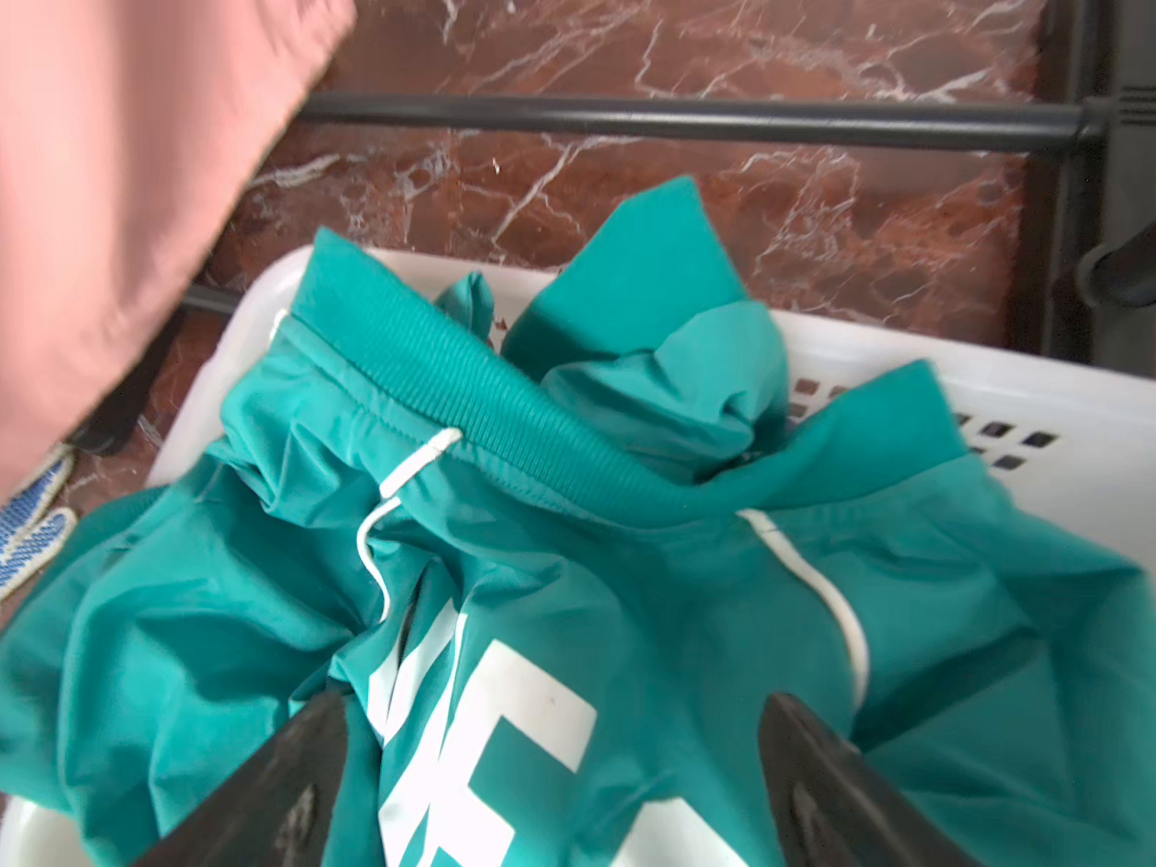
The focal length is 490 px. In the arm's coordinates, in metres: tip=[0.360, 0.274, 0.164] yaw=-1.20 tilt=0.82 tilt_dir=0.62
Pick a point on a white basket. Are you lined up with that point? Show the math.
White basket: pixel (1068, 438)
Going straight down, the gripper lands at: (584, 689)
Offset right in the picture ≈ 0.134 m
Offset up in the picture ≈ 0.061 m
Picture right, in the arm's axes = (cos(yaw), sin(yaw)) = (cos(-1.20), sin(-1.20)) = (0.362, -0.932)
Picture up, in the arm's axes = (-sin(yaw), cos(yaw)) = (0.932, 0.362)
Move = offset right × picture right + offset up × picture up = 0.134 × (0.362, -0.932) + 0.061 × (0.932, 0.362) = (0.105, -0.103) m
New position = tip + move = (0.360, 0.274) + (0.105, -0.103) = (0.465, 0.171) m
Length of the move = √(0.105² + (-0.103)²) = 0.147 m
Lined up (within 0.02 m)? 0.147 ≥ 0.02, so no
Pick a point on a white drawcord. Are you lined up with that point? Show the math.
White drawcord: pixel (760, 522)
Going straight down, the gripper lands at: (584, 689)
Offset right in the picture ≈ 0.049 m
Offset up in the picture ≈ 0.041 m
Picture right, in the arm's axes = (cos(yaw), sin(yaw)) = (cos(-1.20), sin(-1.20)) = (0.362, -0.932)
Picture up, in the arm's axes = (-sin(yaw), cos(yaw)) = (0.932, 0.362)
Move = offset right × picture right + offset up × picture up = 0.049 × (0.362, -0.932) + 0.041 × (0.932, 0.362) = (0.056, -0.031) m
New position = tip + move = (0.360, 0.274) + (0.056, -0.031) = (0.416, 0.243) m
Length of the move = √(0.056² + (-0.031)²) = 0.064 m
Lined up (within 0.02 m)? 0.064 ≥ 0.02, so no
